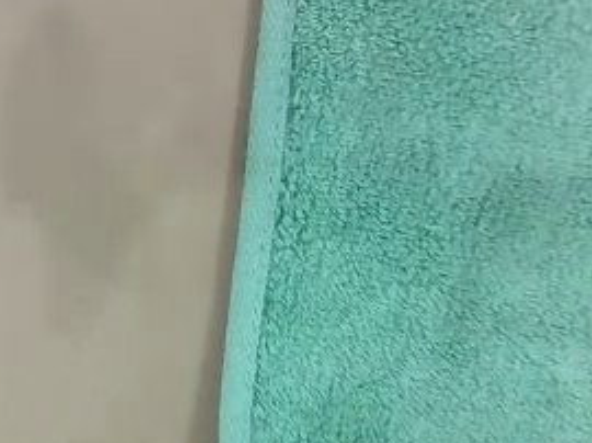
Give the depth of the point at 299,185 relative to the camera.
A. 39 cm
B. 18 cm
B.
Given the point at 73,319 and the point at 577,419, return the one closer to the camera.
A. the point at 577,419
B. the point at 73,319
B.
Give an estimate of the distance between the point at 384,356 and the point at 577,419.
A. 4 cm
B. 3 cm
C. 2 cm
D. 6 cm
D.
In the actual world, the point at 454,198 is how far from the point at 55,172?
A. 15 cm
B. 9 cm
B.
